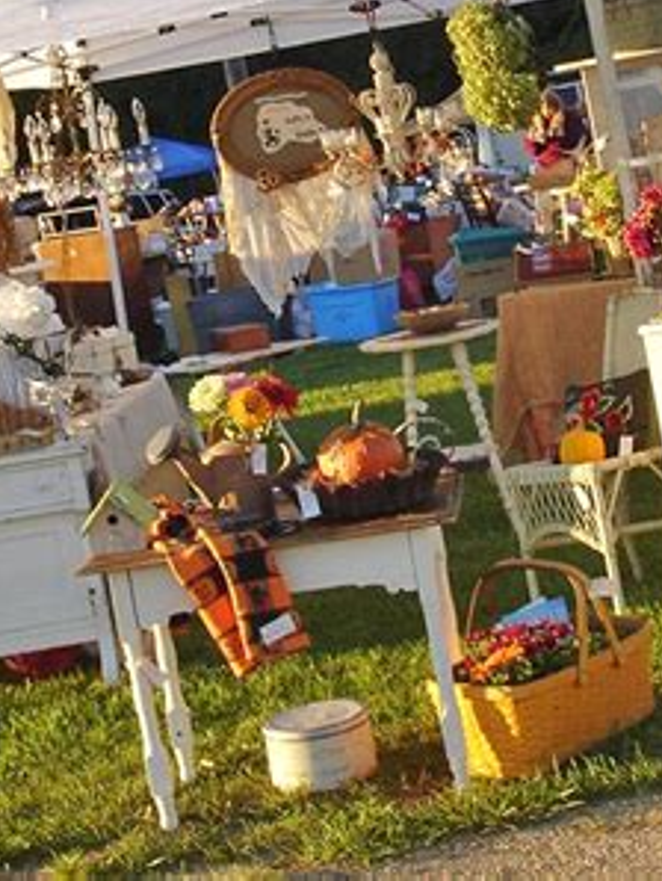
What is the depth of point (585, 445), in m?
7.066
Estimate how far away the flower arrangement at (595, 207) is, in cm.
818.0
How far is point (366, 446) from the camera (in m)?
5.463
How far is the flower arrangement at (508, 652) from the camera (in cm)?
546.1
